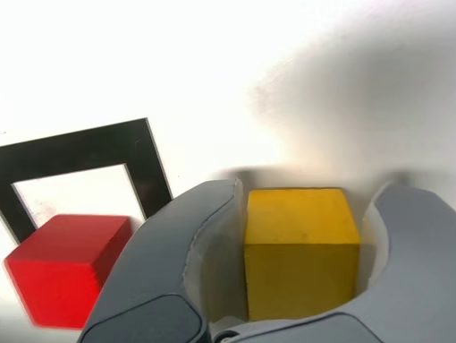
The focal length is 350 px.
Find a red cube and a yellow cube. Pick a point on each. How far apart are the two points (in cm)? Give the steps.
Red cube: at (60, 268), depth ~ 14.3 cm
Yellow cube: at (302, 237), depth ~ 12.0 cm
Offset in the image plane ~ 9.7 cm
Depth offset = 14.3 - 12.0 = 2.3 cm
Straight-line distance = sqrt(offset in the image plane**2 + depth offset**2) = sqrt(9.7**2 + 2.3**2) = 10.0 cm
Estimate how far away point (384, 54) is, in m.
0.127
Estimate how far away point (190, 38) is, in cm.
13.1
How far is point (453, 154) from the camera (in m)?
0.142
